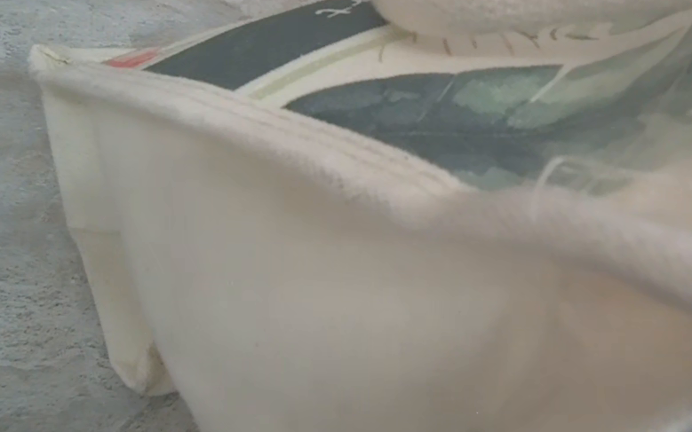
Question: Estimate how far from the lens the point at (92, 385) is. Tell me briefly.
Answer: The camera is 242 millimetres from the point at (92, 385).

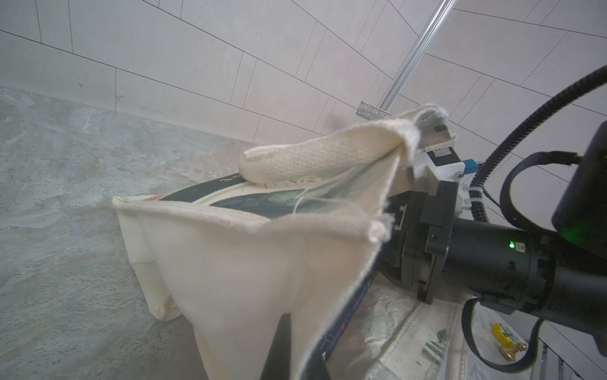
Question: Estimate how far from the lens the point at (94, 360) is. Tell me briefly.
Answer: The camera is 164 millimetres from the point at (94, 360).

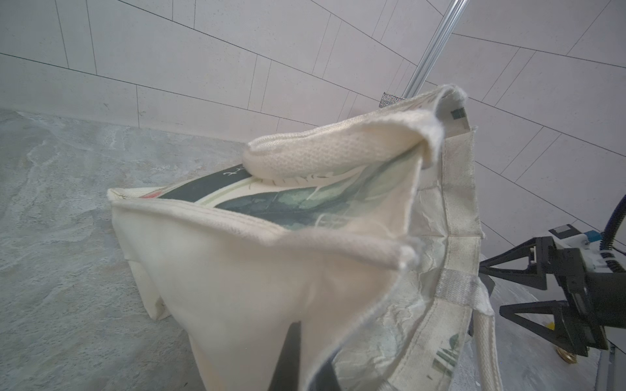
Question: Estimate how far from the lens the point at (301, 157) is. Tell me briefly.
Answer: The camera is 96 millimetres from the point at (301, 157).

